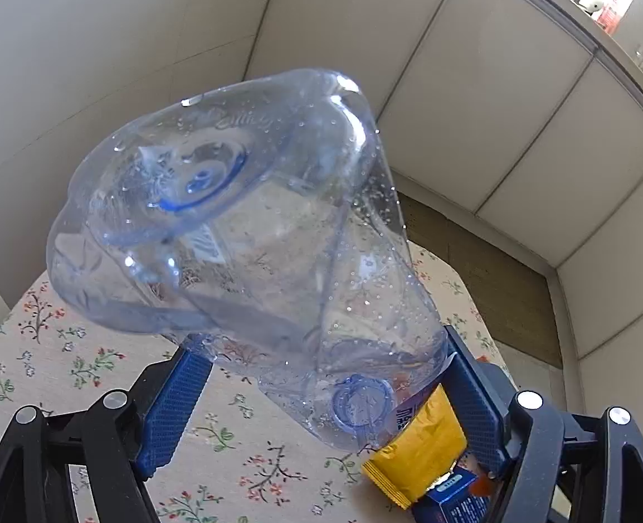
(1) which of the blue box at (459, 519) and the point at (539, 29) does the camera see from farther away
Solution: The point at (539, 29) is the more distant one.
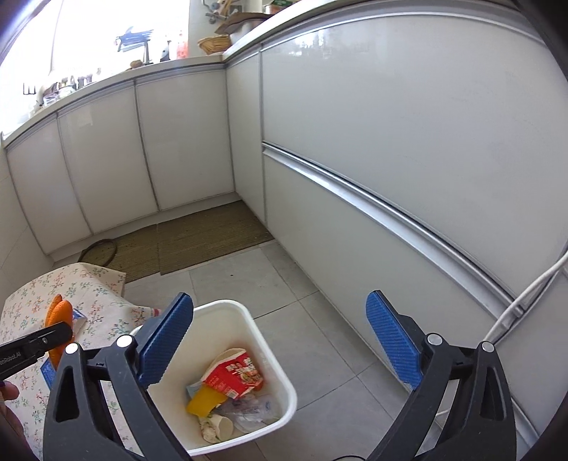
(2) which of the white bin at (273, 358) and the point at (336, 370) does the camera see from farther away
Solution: The point at (336, 370) is the more distant one.
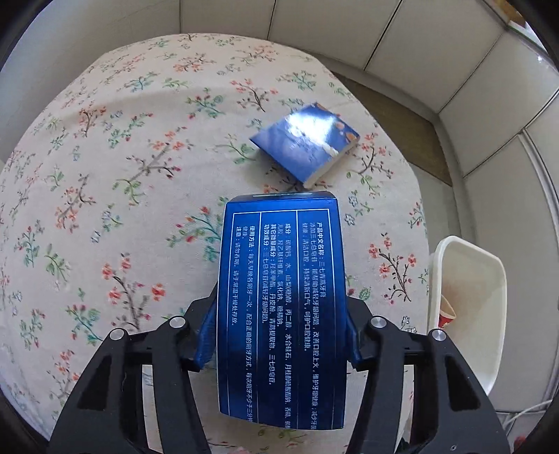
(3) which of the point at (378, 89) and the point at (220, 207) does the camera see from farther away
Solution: The point at (378, 89) is the more distant one.
